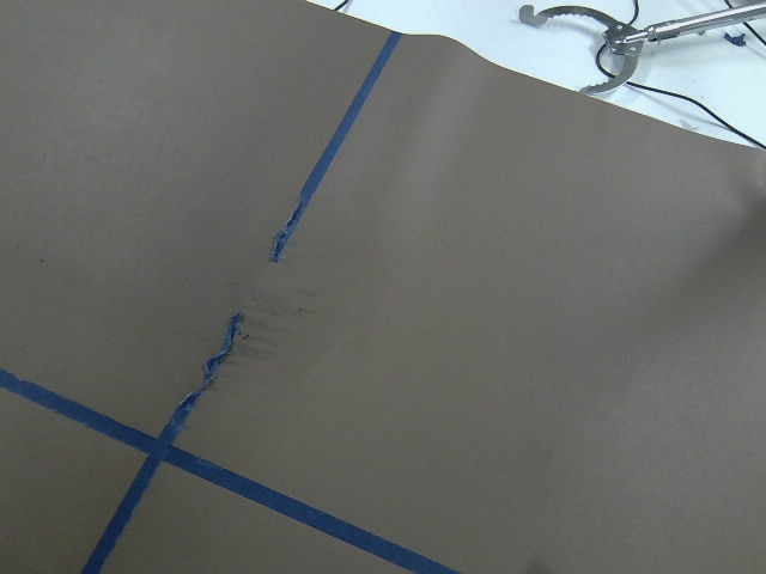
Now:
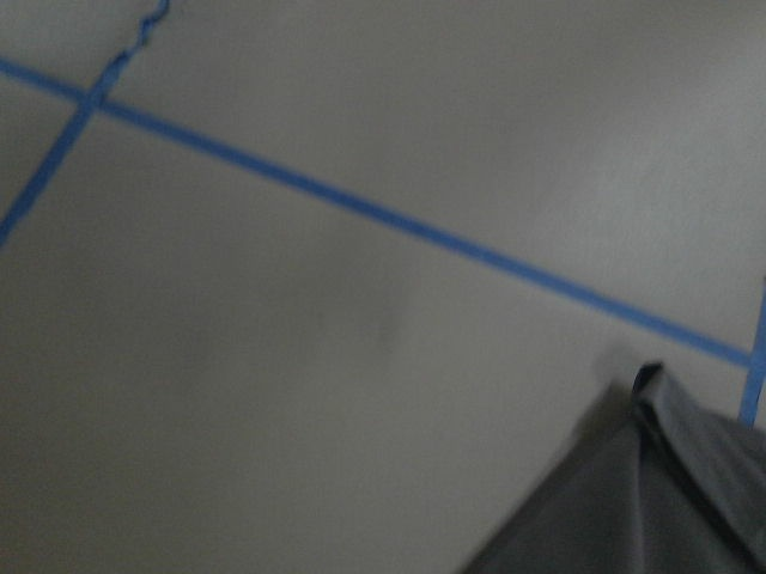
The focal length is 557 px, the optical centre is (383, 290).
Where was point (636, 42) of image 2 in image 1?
[654, 367]
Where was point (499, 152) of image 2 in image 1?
[534, 494]
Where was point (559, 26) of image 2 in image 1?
[581, 355]
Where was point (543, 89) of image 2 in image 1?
[571, 422]
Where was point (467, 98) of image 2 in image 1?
[500, 437]
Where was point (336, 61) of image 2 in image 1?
[378, 404]
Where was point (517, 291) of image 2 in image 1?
out of view
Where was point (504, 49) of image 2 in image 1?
[531, 382]
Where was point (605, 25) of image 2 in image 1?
[623, 351]
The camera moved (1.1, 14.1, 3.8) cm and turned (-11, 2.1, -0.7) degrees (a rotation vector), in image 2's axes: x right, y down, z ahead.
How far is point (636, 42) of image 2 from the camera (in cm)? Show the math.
In image 1: (654, 367)
Lens distortion: small
Corrected for the turn = (654, 367) rotated by (11, -2.1, 0.7) degrees = (627, 262)
Parallax in y = 262 - 42 = 220 px
Pixels from centre = 262 - 290 = -28 px
Depth = (focal length * move down - pixels from centre * move ahead) / parallax = (557 * 14.1 - (-28) * 3.8) / 220 = (7853.7 - (-106.4)) / 220 = 7960.1 / 220 = 36.2 cm
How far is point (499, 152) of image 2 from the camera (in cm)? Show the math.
In image 1: (534, 494)
Lens distortion: small
Corrected for the turn = (534, 494) rotated by (11, -2.1, 0.7) degrees = (504, 380)
Parallax in y = 380 - 152 = 228 px
Pixels from centre = 380 - 290 = 90 px
Depth = (focal length * move down - pixels from centre * move ahead) / parallax = (557 * 14.1 - 90 * 3.8) / 228 = (7853.7 - 342) / 228 = 7511.7 / 228 = 32.9 cm
